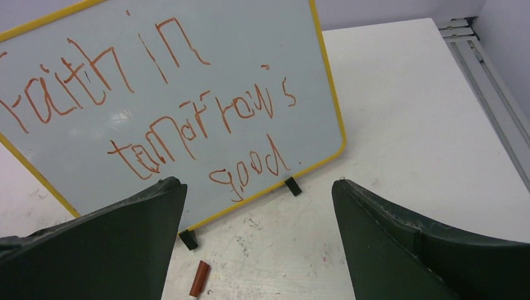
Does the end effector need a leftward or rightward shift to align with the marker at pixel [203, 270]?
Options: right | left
left
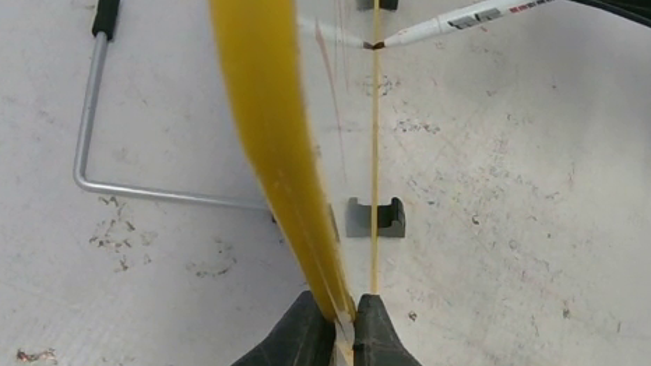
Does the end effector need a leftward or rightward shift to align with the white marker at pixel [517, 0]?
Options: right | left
right
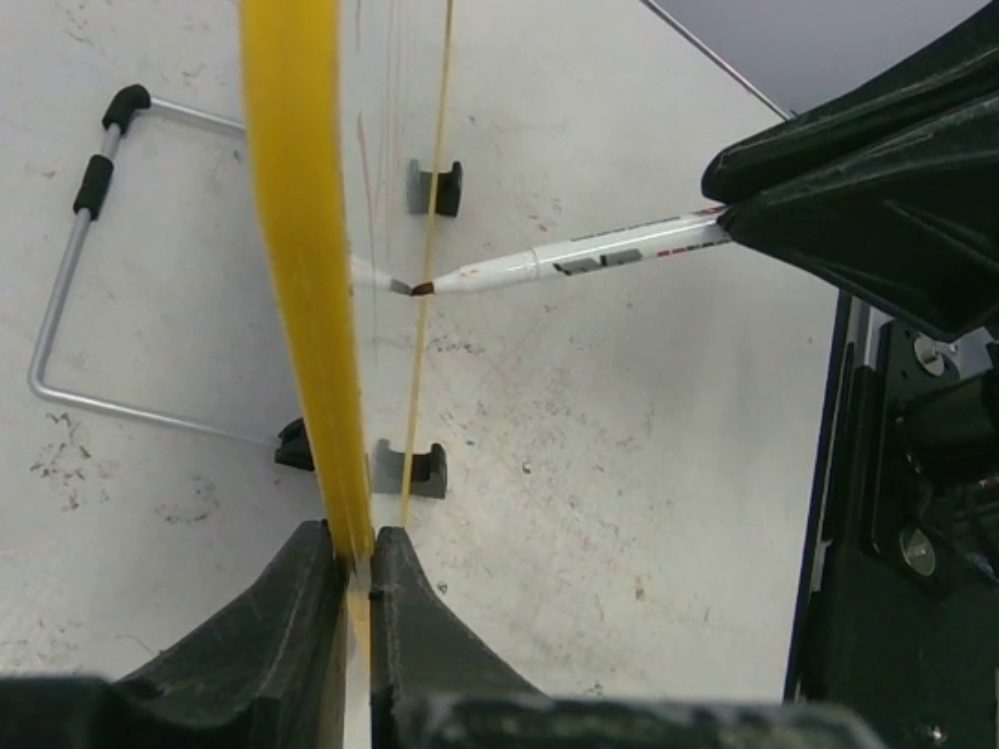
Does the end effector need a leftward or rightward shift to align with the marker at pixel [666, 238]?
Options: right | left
right
